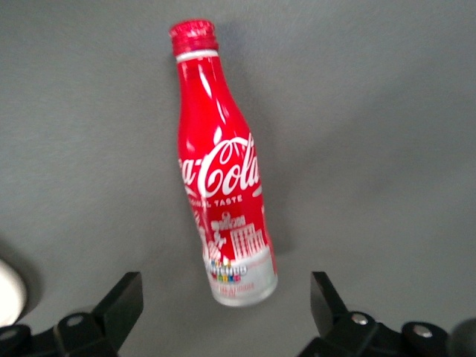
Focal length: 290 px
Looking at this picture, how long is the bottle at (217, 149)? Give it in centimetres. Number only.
17.2
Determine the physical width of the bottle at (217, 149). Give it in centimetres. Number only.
4.6
